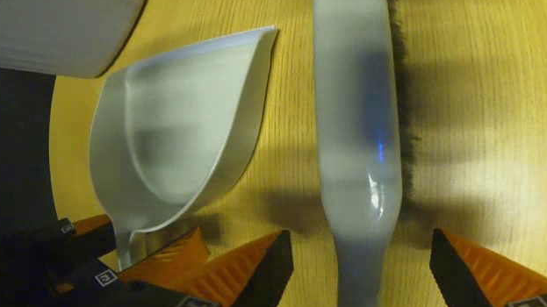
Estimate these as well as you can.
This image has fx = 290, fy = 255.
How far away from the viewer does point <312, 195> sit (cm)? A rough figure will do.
17 centimetres
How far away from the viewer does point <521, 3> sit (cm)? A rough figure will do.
9 centimetres
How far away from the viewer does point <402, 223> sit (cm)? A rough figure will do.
14 centimetres
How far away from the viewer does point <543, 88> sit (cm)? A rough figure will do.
10 centimetres
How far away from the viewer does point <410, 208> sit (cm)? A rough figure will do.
14 centimetres
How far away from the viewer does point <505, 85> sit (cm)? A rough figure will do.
11 centimetres
